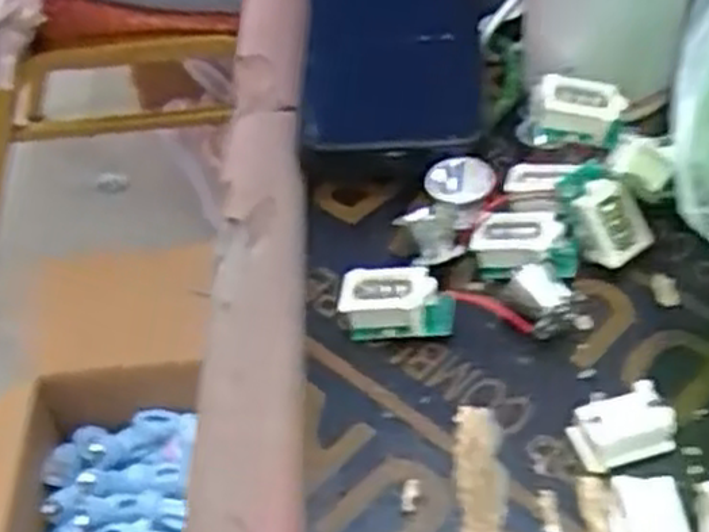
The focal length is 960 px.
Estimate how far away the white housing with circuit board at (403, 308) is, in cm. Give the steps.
Endpoints: (336, 306), (455, 301)
Real size ~ 4.0 cm
Size in the image = sqrt((455 - 336)**2 + (306 - 301)**2) = 119 px
Depth = focal length * real size / size in the image = 960 * 4.0 / 119 = 32.3 cm
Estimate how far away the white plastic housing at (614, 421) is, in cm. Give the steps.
Endpoints: (575, 451), (673, 408)
Real size ~ 3.2 cm
Size in the image = sqrt((673 - 575)**2 + (451 - 408)**2) = 107 px
Depth = focal length * real size / size in the image = 960 * 3.2 / 107 = 28.7 cm
